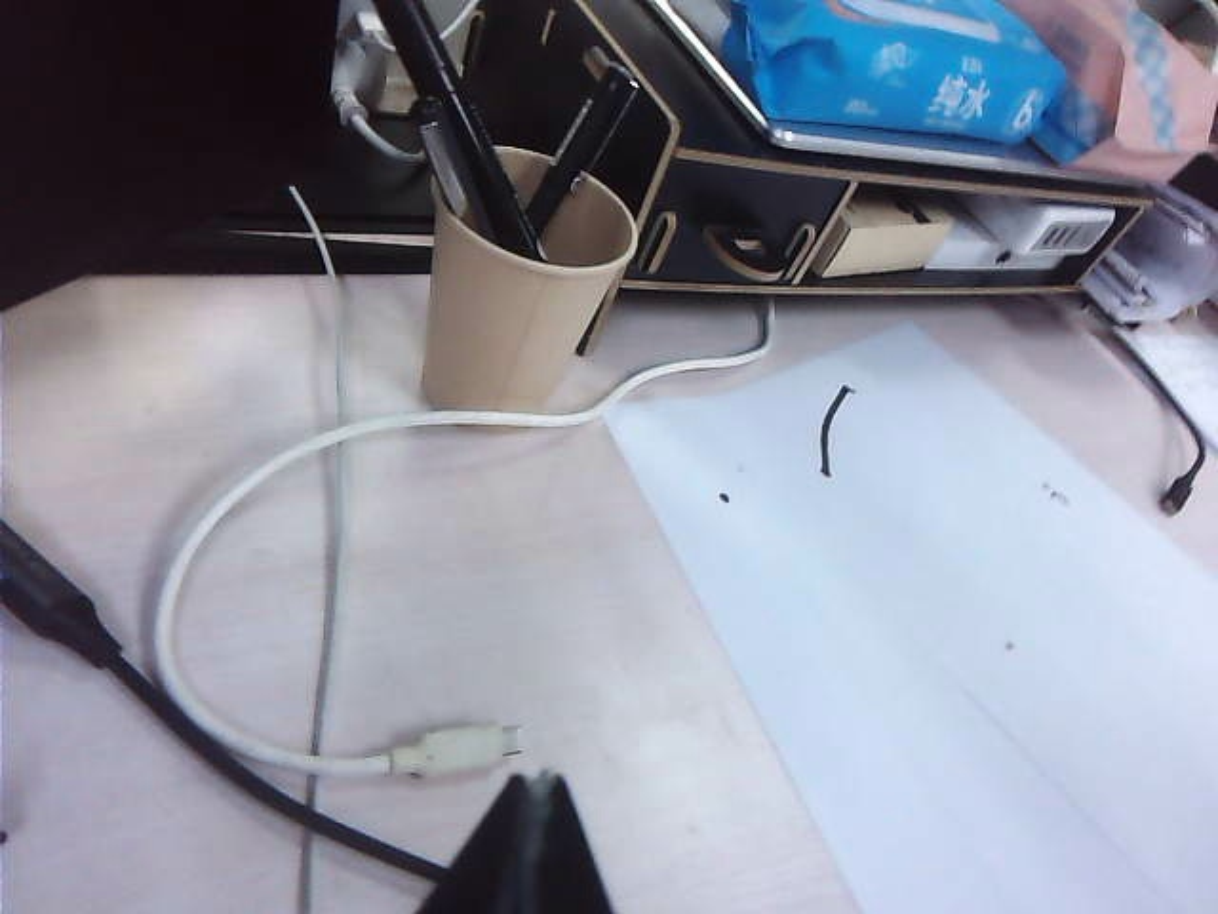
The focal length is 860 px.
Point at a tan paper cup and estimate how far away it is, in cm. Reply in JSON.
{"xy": [509, 315], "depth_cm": 30.7}
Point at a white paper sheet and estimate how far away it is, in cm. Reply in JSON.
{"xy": [982, 690], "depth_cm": 35.5}
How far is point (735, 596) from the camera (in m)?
0.34
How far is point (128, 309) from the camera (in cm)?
33.7
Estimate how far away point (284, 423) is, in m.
0.33
